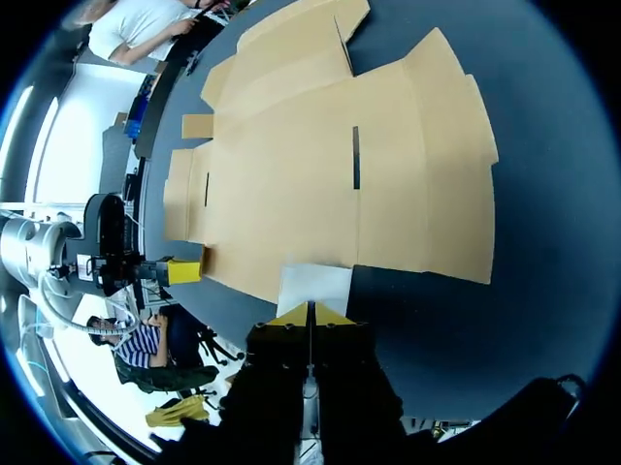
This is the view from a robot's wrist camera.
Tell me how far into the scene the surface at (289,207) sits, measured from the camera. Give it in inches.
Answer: 5.9
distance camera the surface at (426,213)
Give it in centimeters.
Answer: 9.8
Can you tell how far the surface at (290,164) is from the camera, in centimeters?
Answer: 15.0
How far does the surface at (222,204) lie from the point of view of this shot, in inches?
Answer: 8.0
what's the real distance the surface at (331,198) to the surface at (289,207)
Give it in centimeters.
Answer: 3.5
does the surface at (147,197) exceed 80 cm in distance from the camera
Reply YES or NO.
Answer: NO
